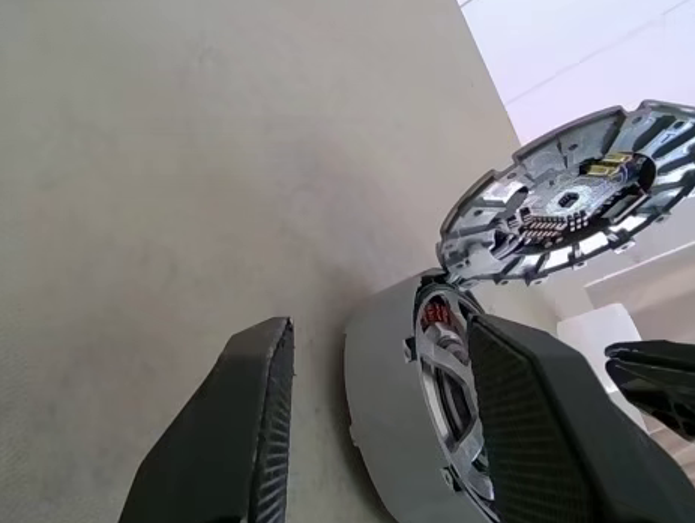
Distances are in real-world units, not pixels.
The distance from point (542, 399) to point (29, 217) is 94 millimetres.
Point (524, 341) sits 84 millimetres from the camera.
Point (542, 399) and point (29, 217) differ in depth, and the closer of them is point (542, 399).
